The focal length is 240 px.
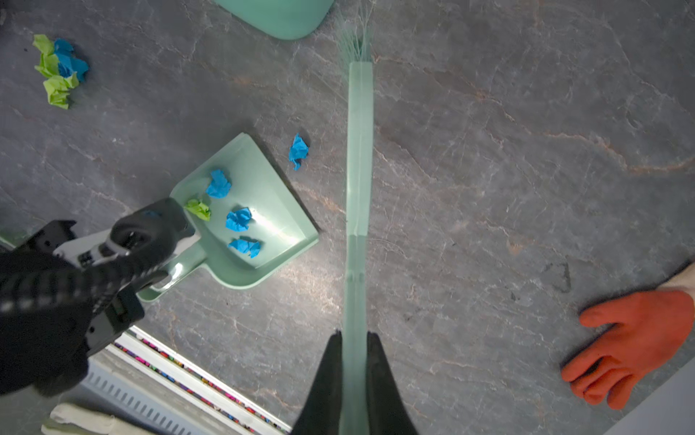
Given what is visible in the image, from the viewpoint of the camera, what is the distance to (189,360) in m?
0.355

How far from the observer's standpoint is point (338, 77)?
277 mm

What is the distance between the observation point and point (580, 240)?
31.1cm

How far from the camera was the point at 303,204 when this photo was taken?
1.005 ft

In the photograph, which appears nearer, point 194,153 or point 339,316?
point 194,153

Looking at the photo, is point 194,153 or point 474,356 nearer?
point 194,153

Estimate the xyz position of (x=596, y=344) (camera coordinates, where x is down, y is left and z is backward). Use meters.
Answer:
(0.170, -0.330, -0.328)

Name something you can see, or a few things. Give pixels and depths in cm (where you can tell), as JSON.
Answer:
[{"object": "bench", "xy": [489, 189], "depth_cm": 29.9}, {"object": "dustpan", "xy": [279, 211], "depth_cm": 30.8}, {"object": "brush", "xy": [359, 169]}, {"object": "loose blue scrap", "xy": [299, 151], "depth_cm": 29.0}]

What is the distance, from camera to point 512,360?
0.346 metres

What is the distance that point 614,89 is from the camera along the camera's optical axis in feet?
0.906

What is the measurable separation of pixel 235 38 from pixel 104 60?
0.155 metres

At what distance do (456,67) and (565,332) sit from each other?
36.0cm

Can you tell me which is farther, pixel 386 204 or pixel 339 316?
pixel 339 316

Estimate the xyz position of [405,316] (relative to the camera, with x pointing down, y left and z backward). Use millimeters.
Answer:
(137, -74, -334)

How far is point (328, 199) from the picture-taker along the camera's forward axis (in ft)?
0.999

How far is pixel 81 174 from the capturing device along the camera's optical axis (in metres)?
0.304

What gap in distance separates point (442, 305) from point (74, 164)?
0.499 meters

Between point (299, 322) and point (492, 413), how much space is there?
1.033 feet
